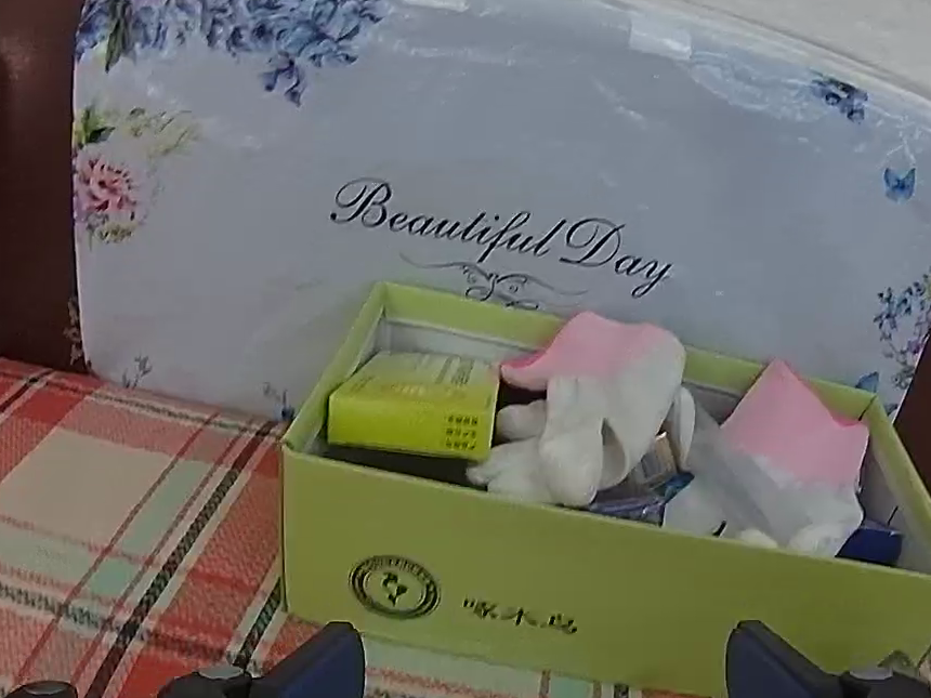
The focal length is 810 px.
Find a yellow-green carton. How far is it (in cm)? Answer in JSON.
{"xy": [412, 406], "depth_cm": 30.9}
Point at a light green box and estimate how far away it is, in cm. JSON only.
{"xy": [589, 574], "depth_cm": 29.2}
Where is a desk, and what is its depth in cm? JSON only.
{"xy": [15, 487], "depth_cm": 33.6}
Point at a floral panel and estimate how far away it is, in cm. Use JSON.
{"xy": [556, 162], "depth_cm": 36.8}
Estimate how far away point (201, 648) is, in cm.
29.3
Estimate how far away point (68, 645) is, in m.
0.275
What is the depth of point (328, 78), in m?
0.347
